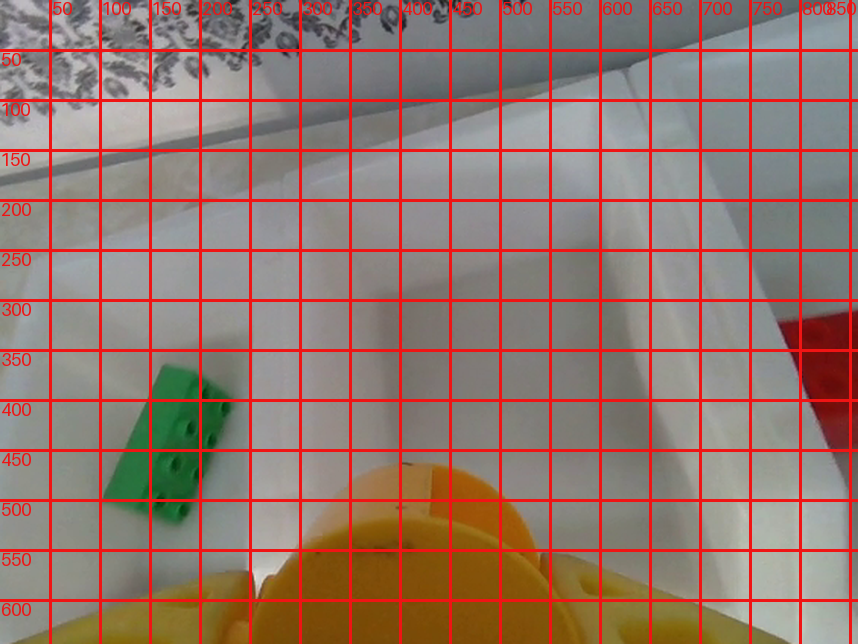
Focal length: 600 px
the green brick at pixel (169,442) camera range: 10 inches.
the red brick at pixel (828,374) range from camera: 7 inches.
